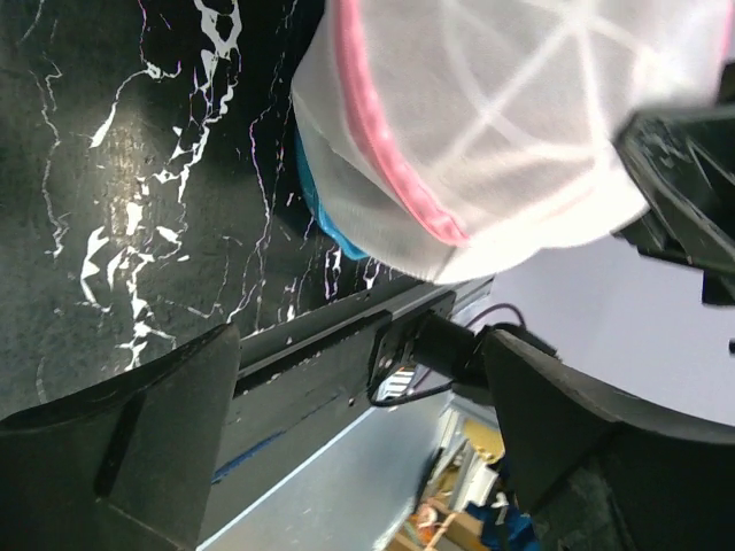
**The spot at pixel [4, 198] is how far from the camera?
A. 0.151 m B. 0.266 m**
A.

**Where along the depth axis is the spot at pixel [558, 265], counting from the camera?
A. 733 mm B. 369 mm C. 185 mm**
A.

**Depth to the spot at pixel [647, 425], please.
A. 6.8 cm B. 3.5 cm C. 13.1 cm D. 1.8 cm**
A.

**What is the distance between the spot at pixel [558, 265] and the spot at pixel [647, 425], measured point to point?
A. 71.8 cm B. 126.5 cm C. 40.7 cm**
A.

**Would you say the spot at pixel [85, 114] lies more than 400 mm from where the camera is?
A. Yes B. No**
B.

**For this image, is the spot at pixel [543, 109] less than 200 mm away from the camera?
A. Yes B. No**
A.

